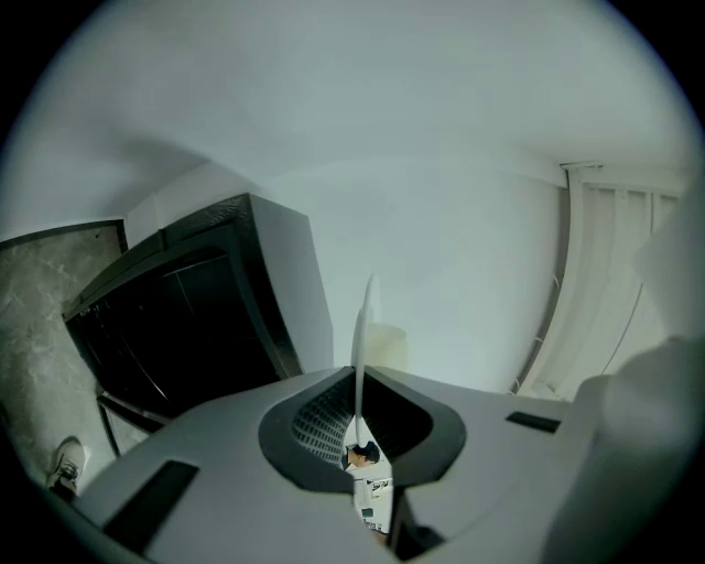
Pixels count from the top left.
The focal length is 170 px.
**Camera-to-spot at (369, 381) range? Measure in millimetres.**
94 mm

